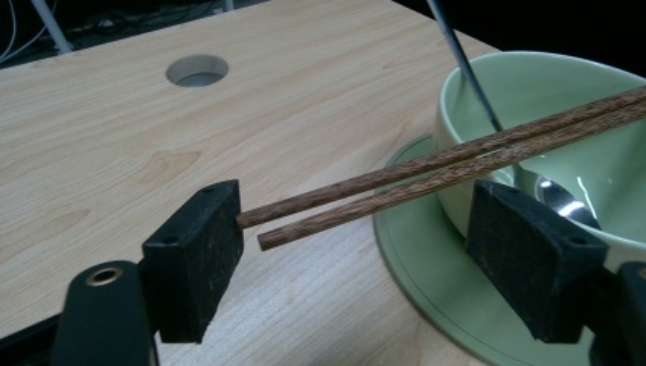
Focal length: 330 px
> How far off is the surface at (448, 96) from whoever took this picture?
0.155 metres
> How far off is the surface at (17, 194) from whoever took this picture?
0.183 metres
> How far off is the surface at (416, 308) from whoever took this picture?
0.152 metres
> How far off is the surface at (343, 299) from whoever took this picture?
0.154 metres
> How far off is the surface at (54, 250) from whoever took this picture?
0.163 metres
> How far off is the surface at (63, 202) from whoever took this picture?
0.181 metres
